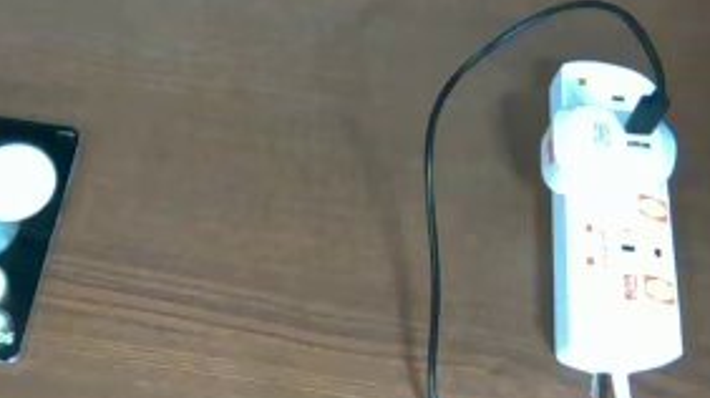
[INFO] point x=56, y=285 z-depth (centimeters): 47.9
[INFO] point x=555, y=240 z-depth (centimeters): 53.8
[INFO] point x=613, y=122 z-depth (centimeters): 52.7
[INFO] point x=394, y=222 z-depth (centimeters): 53.8
[INFO] point x=640, y=134 z-depth (centimeters): 52.5
[INFO] point x=361, y=273 z-depth (centimeters): 51.7
[INFO] depth of point x=28, y=64 (centimeters): 55.4
[INFO] point x=640, y=134 ↔ point x=613, y=122 distance (centimeters): 1.7
